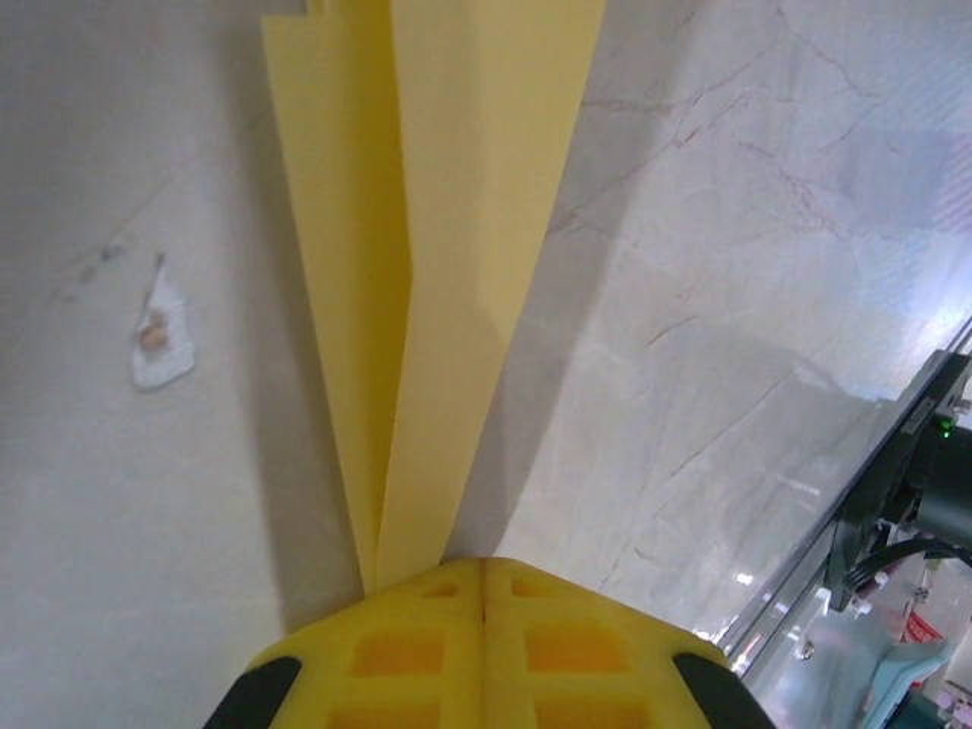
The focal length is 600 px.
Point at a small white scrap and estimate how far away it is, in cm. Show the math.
Position in the image: (163, 350)
Edges: (164, 261), (164, 383)
Span in pixels = 383 - 261 = 122 px
Physical span ~ 1.1 cm
Depth = focal length * physical span / span in pixels = 600 * 1.1 / 122 = 5.4 cm
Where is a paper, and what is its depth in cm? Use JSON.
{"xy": [427, 113], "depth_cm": 6.1}
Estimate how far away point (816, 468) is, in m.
0.223
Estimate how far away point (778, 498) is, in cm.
19.9
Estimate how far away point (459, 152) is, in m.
0.065
